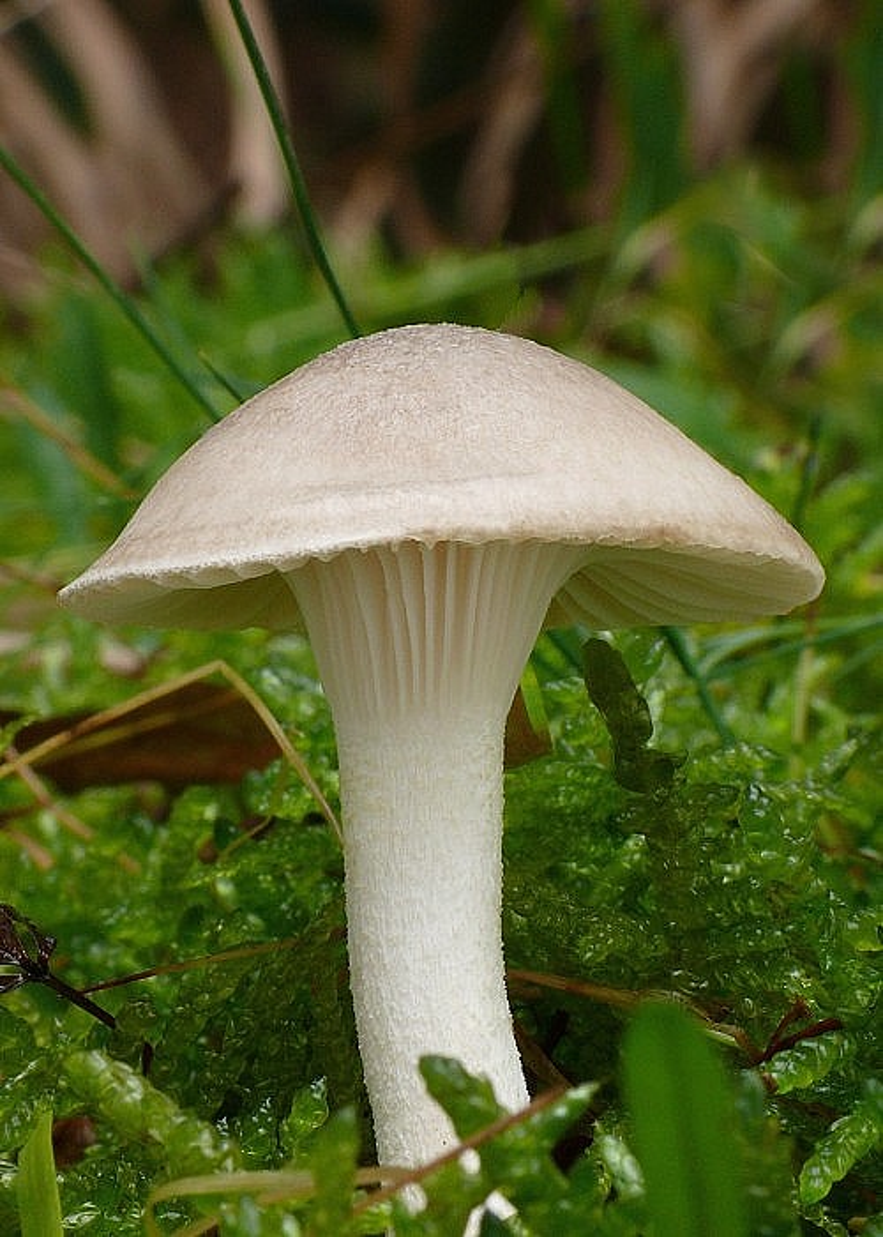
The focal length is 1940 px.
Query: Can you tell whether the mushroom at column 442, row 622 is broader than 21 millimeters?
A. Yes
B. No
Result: A. Yes
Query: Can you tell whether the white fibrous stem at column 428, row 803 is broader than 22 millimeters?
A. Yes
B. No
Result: B. No
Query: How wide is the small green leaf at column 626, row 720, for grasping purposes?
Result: 0.3 centimeters.
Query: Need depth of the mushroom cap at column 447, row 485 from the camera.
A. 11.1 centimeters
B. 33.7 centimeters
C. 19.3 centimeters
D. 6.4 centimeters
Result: A. 11.1 centimeters
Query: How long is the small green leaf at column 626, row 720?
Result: 1.2 centimeters.
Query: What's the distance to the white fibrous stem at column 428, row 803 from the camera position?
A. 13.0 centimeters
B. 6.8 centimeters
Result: A. 13.0 centimeters
